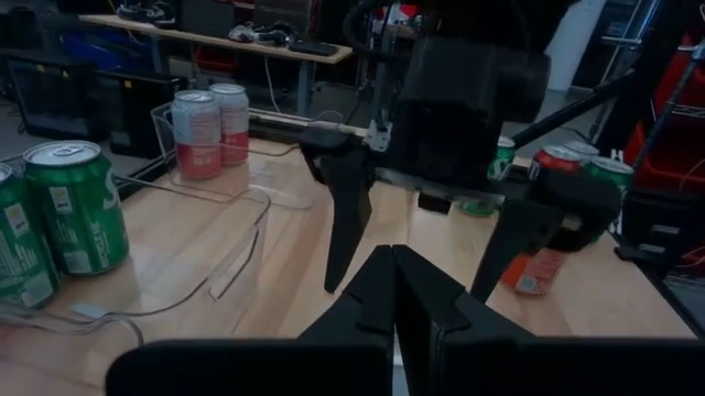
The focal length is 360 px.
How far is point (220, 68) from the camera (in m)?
3.428
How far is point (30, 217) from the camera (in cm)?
28.9
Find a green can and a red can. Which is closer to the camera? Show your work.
Green can: at (69, 169), depth ≈ 30.5 cm
Red can: at (554, 157), depth ≈ 51.2 cm
Compare the depths: 30.5 < 51.2
Closer to the camera: green can
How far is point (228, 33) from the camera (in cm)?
255.8
